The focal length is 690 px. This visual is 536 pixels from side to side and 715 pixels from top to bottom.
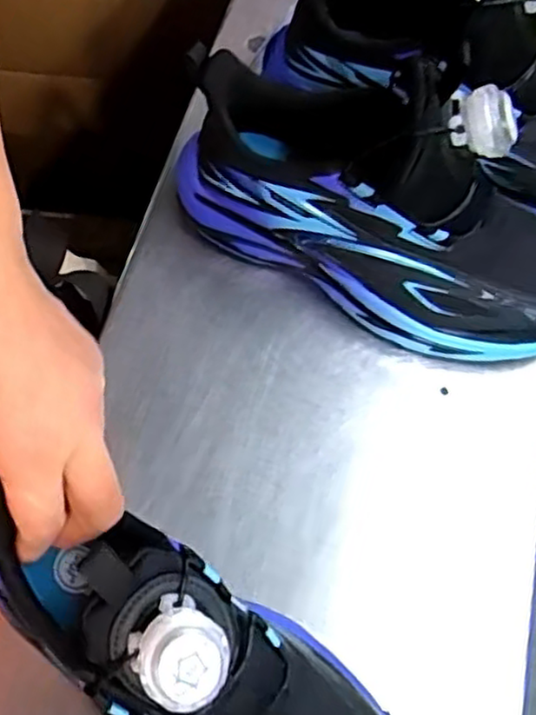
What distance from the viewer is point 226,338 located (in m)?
0.399

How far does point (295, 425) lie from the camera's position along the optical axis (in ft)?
1.267

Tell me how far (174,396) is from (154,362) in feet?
0.074

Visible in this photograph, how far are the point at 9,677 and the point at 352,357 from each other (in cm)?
26.0

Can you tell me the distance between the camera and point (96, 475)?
26.2 cm

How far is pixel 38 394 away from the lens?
242 mm

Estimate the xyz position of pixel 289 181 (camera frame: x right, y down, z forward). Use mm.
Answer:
(9, -89, 345)

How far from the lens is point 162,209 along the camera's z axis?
1.366 ft

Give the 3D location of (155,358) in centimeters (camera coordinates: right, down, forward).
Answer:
(-6.5, -0.1, 39.0)

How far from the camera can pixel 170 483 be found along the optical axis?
36.9cm

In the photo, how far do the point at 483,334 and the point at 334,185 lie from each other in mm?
114

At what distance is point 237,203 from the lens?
14.65 inches

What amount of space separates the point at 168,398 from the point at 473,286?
0.166 metres

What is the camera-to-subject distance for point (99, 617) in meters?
0.252

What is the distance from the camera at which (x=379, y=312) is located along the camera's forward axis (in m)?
0.391

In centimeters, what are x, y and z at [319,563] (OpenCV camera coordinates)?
(2.0, 9.6, 36.6)
